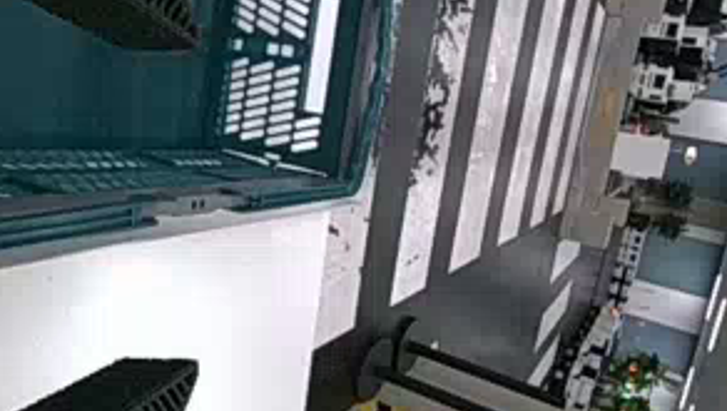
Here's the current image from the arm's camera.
Query: Point (675, 80): less than 20 m from camera?
Result: Yes.
Query: Now determine: point (352, 66) or point (534, 257), which is farther from the camera?
Result: Point (534, 257).
Query: Which object, point (643, 103) or point (374, 404), has more distance to the camera?
Result: Point (643, 103).
Query: How far is point (195, 6) from where the picture was taken?
Result: 0.44 m.
Query: What distance separates point (352, 66) from point (534, 257)?
Result: 5.40 m.
Query: What's the camera's distance to point (678, 150)?
Result: 13.79 m.
